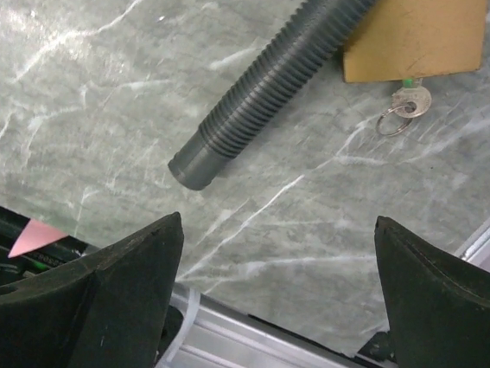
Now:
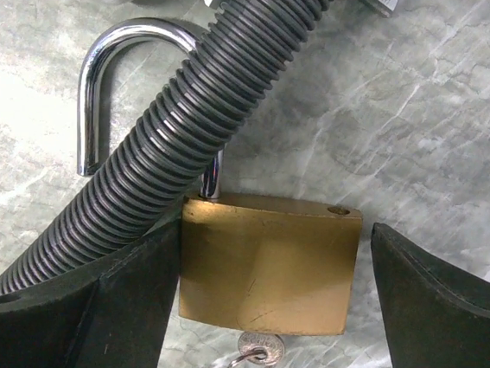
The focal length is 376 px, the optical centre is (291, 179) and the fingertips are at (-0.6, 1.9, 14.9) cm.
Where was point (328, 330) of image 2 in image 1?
[468, 66]
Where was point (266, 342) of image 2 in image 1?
[416, 96]
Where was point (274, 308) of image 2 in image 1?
[426, 53]
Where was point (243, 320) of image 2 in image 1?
[401, 69]
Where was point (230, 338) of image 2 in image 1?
[373, 101]
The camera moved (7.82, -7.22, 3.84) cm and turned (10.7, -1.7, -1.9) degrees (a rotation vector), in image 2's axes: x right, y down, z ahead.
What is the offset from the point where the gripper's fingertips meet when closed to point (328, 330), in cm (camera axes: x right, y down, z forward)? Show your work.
In image 1: (468, 66)
Lens distortion: small
Without the rotation = (468, 66) rotated by (-10.7, 1.7, 1.9) degrees = (478, 144)
Shift in y = 144 - 330 = -186 px
Pixels from centre = 144 - 179 = -35 px
Depth = (focal length * move down - pixels from centre * move ahead) / shift = (376 * (-7.22) - (-35) * 3.84) / (-186) = (-2714.72 - (-134.4)) / (-186) = -2580.32 / (-186) = 13.9 cm
Right of the camera = (x - centre x) * depth / focal length = (328 - 291) * 13.9 / 376 = 1.4 cm
Down from the camera = (y - centre y) * depth / focal length = (330 - 179) * 13.9 / 376 = 5.6 cm
From the fingertips = (right, down, depth) - fingertips = (1.4, 5.6, 13.9) - (-0.6, 1.9, 14.9) = (2.0, 3.7, -1.0) cm
Is that point where the fingertips would close? maybe
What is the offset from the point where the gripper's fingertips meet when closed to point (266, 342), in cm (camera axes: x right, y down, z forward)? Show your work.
In image 1: (416, 96)
Lens distortion: small
Without the rotation = (416, 96) rotated by (-10.7, 1.7, 1.9) degrees = (427, 171)
Shift in y = 171 - 342 = -171 px
Pixels from centre = 171 - 179 = -8 px
Depth = (focal length * move down - pixels from centre * move ahead) / shift = (376 * (-7.22) - (-8) * 3.84) / (-171) = (-2714.72 - (-30.72)) / (-171) = -2684 / (-171) = 15.7 cm
Right of the camera = (x - centre x) * depth / focal length = (266 - 291) * 15.7 / 376 = -1.0 cm
Down from the camera = (y - centre y) * depth / focal length = (342 - 179) * 15.7 / 376 = 6.8 cm
From the fingertips = (right, down, depth) - fingertips = (-1.0, 6.8, 15.7) - (-0.6, 1.9, 14.9) = (-0.4, 4.9, 0.8) cm
Is that point where the fingertips would close? no
